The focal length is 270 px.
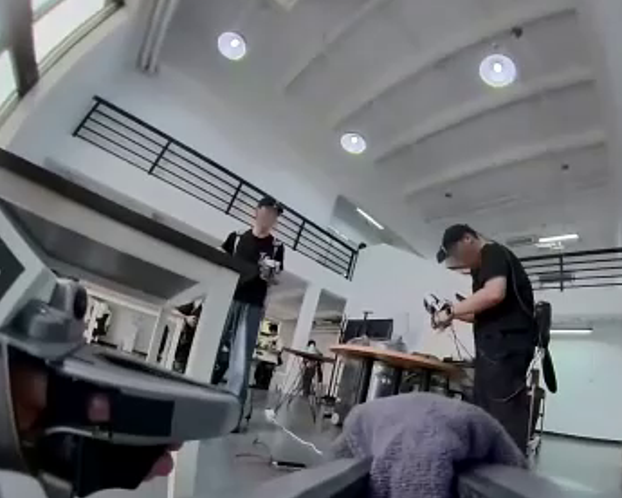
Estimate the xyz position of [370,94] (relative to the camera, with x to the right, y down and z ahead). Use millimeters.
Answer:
(1029, -3225, 5496)

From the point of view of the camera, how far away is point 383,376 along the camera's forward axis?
250.6 cm

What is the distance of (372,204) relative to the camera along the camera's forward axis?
7.460m

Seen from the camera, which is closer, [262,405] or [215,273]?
[215,273]

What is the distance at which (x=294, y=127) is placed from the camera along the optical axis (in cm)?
660.3

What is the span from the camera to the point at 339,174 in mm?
7097

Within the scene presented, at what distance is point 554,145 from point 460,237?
506.8cm

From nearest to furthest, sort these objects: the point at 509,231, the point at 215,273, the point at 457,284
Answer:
1. the point at 215,273
2. the point at 457,284
3. the point at 509,231

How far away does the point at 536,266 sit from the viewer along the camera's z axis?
4.261 m

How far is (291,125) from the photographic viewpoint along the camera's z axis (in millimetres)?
6561

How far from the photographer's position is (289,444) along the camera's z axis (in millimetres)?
1639

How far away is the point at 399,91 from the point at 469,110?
1425 millimetres

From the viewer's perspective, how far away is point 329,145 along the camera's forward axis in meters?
6.946

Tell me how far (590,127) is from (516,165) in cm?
178.0

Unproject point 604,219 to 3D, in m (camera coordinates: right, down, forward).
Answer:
(6.825, -1.291, 4.250)

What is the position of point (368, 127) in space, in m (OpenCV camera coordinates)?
(1.166, -2.808, 6.184)

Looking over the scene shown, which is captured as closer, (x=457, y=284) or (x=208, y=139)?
(x=457, y=284)

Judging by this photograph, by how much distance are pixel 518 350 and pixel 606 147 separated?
18.528ft

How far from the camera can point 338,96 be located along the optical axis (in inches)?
230.07

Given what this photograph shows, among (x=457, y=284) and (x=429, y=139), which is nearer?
(x=457, y=284)

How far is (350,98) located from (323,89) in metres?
0.599

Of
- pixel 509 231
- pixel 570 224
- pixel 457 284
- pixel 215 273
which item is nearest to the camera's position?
pixel 215 273

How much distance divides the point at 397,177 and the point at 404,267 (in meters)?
3.093
